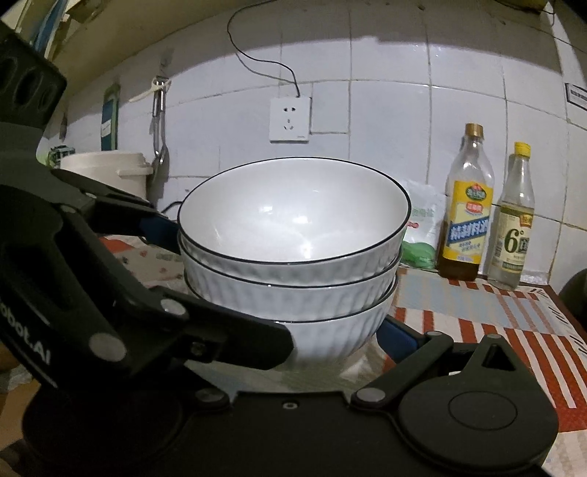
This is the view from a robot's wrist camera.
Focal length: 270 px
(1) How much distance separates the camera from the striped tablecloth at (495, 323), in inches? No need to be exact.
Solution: Looks like 10 in.
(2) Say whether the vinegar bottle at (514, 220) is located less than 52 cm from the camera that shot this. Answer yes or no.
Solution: Yes
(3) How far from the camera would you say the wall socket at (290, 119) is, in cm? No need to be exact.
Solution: Depth: 50 cm.
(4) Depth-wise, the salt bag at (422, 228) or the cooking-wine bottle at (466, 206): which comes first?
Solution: Pretty sure it's the cooking-wine bottle.
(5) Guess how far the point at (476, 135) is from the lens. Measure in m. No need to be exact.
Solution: Roughly 0.33 m.
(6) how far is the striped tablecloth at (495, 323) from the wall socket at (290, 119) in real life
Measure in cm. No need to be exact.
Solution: Roughly 49 cm in a straight line.
